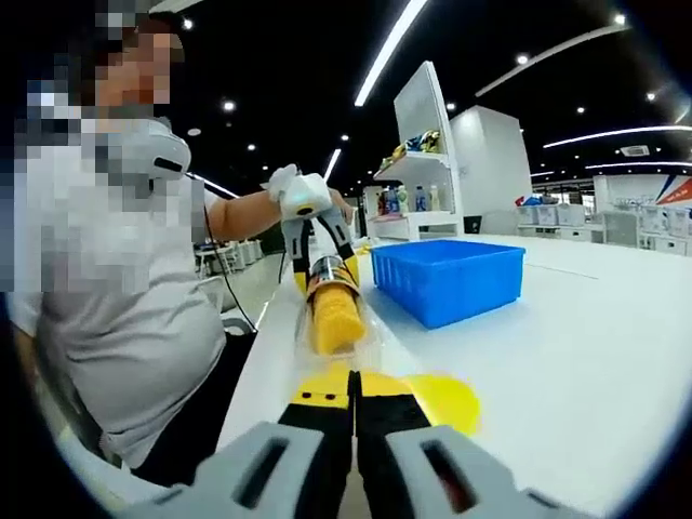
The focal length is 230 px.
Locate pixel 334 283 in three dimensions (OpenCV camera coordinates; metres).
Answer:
(-0.024, 0.024, 0.232)

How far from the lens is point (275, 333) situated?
0.266 meters

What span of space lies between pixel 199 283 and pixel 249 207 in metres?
0.205

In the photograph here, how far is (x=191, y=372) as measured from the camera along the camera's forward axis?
0.675 ft

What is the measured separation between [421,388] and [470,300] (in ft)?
0.447

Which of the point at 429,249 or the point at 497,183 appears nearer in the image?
the point at 429,249

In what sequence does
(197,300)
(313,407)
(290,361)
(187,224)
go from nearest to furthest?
1. (313,407)
2. (290,361)
3. (197,300)
4. (187,224)

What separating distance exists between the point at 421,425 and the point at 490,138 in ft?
11.368

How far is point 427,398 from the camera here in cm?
12.6

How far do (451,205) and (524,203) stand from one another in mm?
1711

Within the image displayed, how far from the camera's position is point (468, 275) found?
0.226 m

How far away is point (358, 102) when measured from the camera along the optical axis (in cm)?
251.5

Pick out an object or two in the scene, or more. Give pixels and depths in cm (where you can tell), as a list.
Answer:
- can (328, 277): 25.0 cm
- blue box (453, 278): 22.2 cm
- clear tray (362, 344)
- yellow lid (439, 397): 12.5 cm
- light shirt (97, 270)

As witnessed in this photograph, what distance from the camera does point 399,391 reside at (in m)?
0.083

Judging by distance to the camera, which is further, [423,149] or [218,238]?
[423,149]

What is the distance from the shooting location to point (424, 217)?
1.270 meters

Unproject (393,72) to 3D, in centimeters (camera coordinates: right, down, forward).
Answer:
(46.4, -246.6, 221.8)

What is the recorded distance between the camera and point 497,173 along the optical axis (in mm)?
2503
